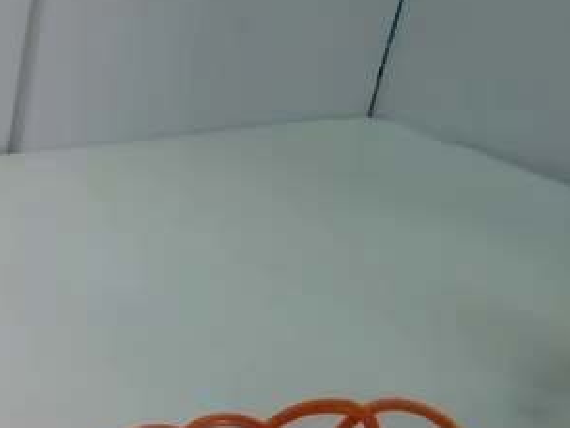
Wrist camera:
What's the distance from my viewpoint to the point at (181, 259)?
Around 53.6 cm.
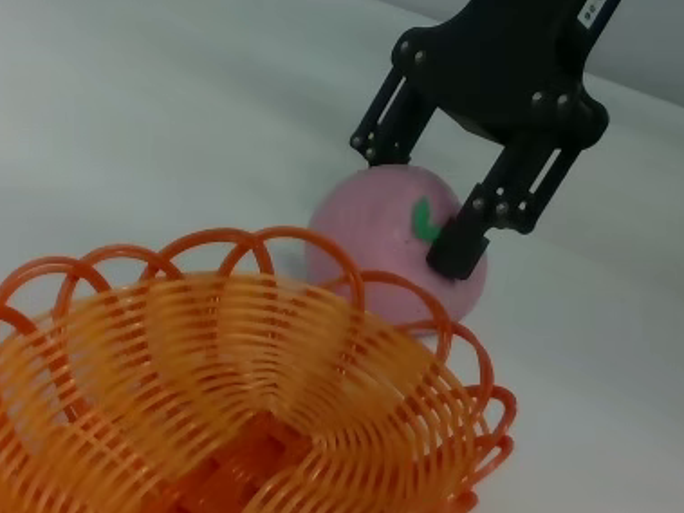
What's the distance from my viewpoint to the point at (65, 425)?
Around 27.6 cm.
